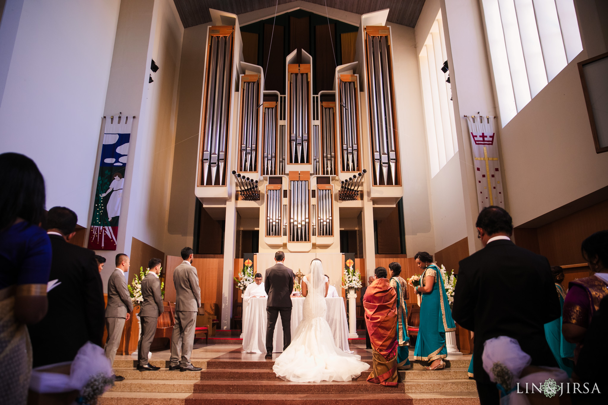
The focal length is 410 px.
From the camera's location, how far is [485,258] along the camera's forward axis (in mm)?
2059

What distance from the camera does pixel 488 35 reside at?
26.0 ft

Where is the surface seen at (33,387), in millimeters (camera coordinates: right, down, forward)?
(-1024, 700, 1549)

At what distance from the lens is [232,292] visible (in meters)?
9.34

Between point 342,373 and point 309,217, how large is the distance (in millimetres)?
5138

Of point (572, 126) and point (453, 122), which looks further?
point (453, 122)

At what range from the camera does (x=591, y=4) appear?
196 inches

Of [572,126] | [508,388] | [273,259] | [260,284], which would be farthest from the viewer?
[273,259]

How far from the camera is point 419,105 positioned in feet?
37.3

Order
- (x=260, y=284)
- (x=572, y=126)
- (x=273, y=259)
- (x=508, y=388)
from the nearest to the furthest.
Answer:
(x=508, y=388) → (x=572, y=126) → (x=260, y=284) → (x=273, y=259)

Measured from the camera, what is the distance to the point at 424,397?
393cm

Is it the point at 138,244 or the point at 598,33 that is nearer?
the point at 598,33

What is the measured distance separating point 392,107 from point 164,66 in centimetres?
577

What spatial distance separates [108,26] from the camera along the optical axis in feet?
27.7

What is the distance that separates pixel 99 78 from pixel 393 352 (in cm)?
749

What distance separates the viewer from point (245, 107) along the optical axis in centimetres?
1009

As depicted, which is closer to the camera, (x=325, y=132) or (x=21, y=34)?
(x=21, y=34)

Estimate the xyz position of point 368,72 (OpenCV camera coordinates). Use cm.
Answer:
(160, -319, 1006)

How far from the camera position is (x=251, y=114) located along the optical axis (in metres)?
10.1

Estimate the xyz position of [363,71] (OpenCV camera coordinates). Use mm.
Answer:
(1496, -3315, 10328)

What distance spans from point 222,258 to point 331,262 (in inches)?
105

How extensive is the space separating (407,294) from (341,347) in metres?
1.43

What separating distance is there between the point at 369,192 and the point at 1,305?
8479 mm
